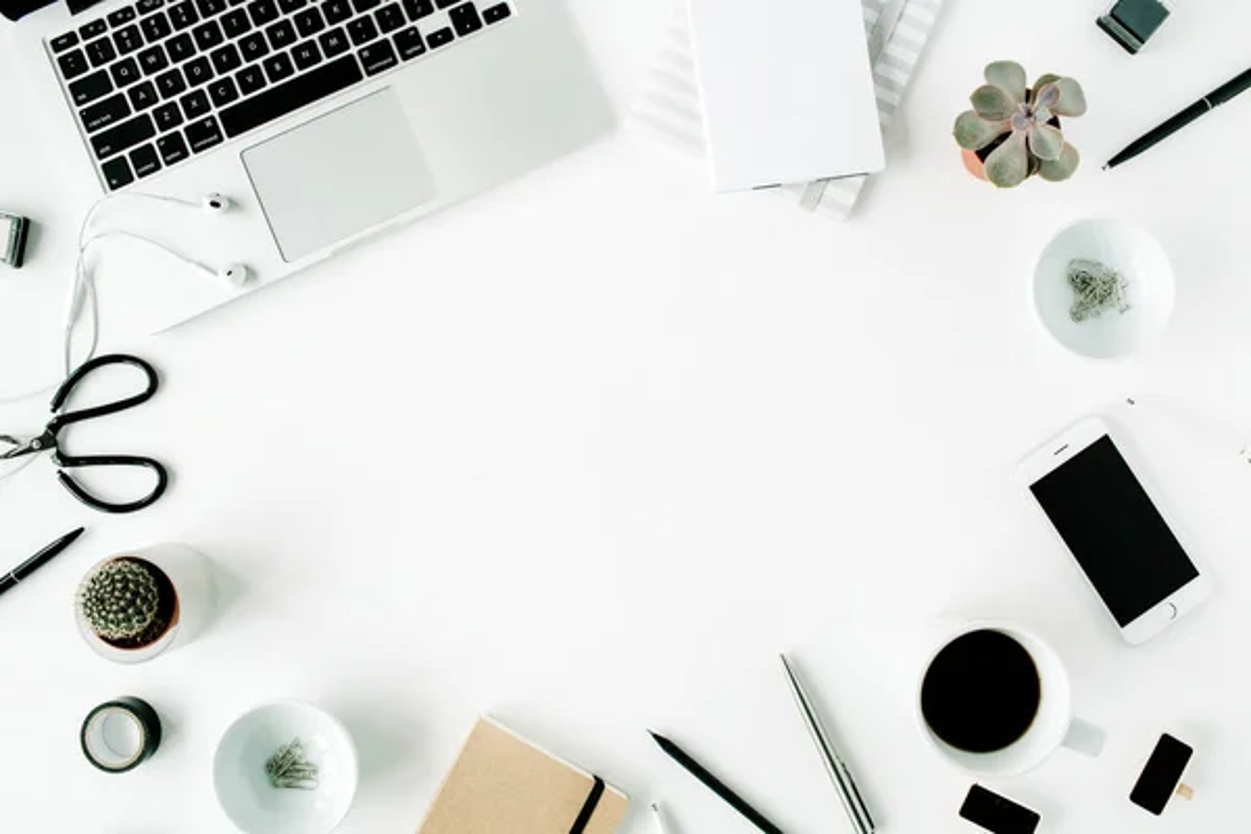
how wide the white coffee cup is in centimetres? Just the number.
8.7
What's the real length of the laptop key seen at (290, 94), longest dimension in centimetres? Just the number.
8.9
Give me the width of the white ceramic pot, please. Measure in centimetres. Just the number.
6.8
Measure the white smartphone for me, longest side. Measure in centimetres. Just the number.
13.5
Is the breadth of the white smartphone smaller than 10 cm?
yep
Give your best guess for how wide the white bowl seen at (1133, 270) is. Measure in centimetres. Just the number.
8.7
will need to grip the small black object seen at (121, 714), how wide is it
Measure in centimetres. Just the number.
5.0
